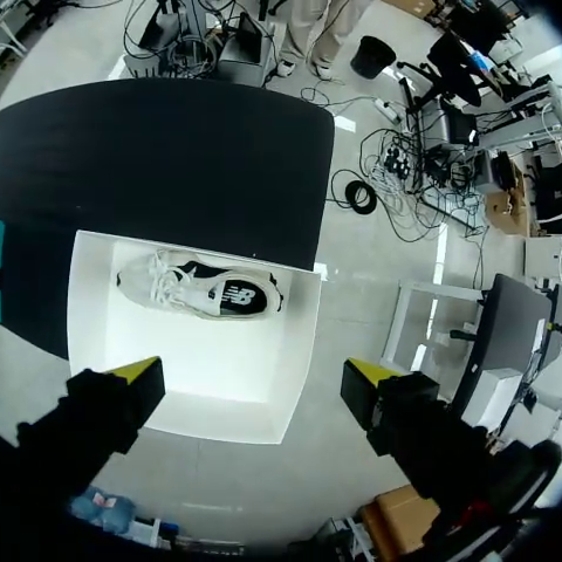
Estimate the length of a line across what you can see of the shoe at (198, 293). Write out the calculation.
Actual span ≈ 8.5 cm
Edge pixels: (194, 314), (204, 263)
Span in pixels = √((204 - 194)² + (314 - 263)²) = 52 px
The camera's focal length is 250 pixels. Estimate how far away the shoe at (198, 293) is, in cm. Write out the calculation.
Distance = focal length · actual span / span in pixels = 250 · 8.5 / 52 = 40.9 cm
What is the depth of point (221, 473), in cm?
133.0
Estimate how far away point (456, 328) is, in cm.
138.8
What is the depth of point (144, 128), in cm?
43.1
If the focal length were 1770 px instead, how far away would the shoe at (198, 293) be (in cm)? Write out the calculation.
Distance = focal length · actual span / span in pixels = 1770 · 8.5 / 52 = 289.3 cm
